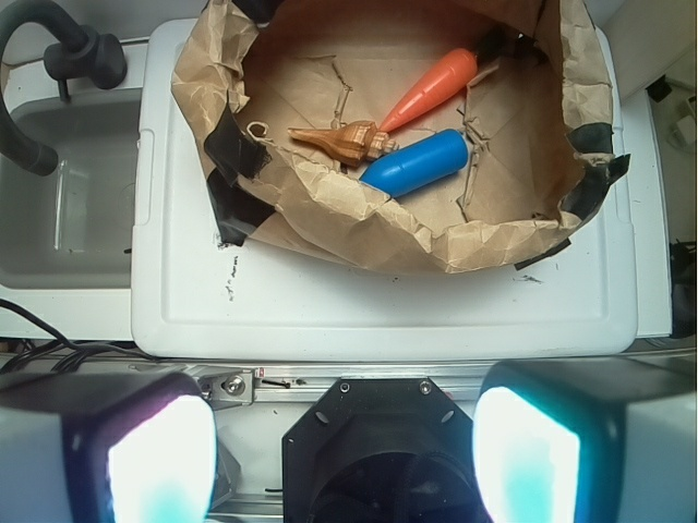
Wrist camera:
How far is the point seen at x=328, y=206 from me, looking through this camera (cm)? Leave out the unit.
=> 18.2
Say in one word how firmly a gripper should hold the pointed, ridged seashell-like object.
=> Gently
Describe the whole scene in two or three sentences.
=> An open brown paper bag, patched with black tape, sits on a white plastic surface and holds an orange carrot-shaped object, a blue cylindrical object and a brown shell-like object. A grey sink with a dark faucet is on the left. Parts of a gripper with bright, glowing panels are in the foreground.
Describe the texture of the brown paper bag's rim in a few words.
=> Crumpled and wrinkled, with rough edges
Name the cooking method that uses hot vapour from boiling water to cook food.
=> Steaming
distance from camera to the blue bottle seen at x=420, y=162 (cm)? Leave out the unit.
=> 26.8
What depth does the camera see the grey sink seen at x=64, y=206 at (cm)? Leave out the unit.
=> 30.6
